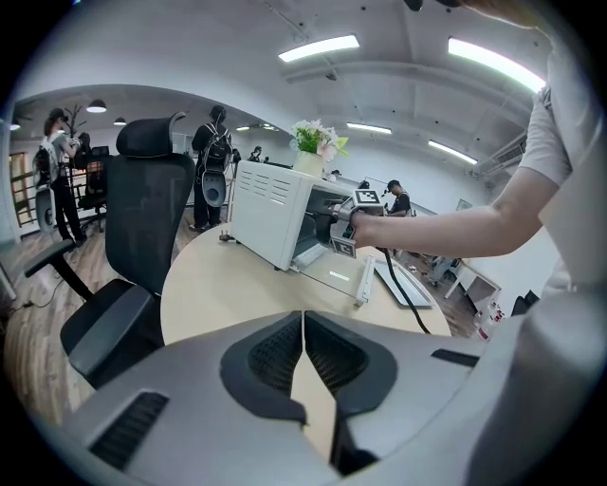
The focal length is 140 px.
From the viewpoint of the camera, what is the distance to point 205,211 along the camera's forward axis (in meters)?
1.981

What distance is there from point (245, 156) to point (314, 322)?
515.5 centimetres

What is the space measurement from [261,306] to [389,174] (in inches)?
199.70

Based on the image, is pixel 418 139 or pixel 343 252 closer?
pixel 343 252

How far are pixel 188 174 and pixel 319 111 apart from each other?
5044mm

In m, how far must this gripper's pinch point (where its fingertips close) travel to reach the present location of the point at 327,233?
0.264

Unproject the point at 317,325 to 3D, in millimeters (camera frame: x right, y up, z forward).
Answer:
(9, -55, 88)

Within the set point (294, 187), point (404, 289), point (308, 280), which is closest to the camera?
point (294, 187)

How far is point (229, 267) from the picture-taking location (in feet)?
1.206

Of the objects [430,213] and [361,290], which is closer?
[361,290]

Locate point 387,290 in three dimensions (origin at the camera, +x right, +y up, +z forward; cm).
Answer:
(30.5, -17.6, 46.3)

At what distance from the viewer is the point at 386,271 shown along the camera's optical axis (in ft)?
1.963

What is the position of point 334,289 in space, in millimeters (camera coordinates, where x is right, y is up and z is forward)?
(91, -140, 405)

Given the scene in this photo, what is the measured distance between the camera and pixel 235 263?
15.36 inches

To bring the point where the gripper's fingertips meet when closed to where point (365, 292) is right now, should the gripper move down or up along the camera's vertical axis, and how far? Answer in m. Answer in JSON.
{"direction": "down", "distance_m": 0.079}

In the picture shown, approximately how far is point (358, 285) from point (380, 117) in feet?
15.031

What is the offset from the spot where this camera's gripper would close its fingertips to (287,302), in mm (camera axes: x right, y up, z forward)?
(-44, -88, 211)

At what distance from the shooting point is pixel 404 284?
53.7 centimetres

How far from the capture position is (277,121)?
9.701 feet

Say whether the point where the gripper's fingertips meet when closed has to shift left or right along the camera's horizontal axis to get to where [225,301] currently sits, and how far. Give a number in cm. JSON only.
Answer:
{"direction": "left", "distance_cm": 17.5}

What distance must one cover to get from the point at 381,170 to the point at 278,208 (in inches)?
194.75

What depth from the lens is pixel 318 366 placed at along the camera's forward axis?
88 millimetres

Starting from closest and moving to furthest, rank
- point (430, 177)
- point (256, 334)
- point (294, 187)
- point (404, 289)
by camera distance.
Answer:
point (256, 334) < point (294, 187) < point (404, 289) < point (430, 177)

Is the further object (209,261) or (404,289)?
(404,289)

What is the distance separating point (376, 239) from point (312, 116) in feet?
16.390

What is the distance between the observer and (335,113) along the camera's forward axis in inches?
132.24

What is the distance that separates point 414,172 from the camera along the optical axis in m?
3.434
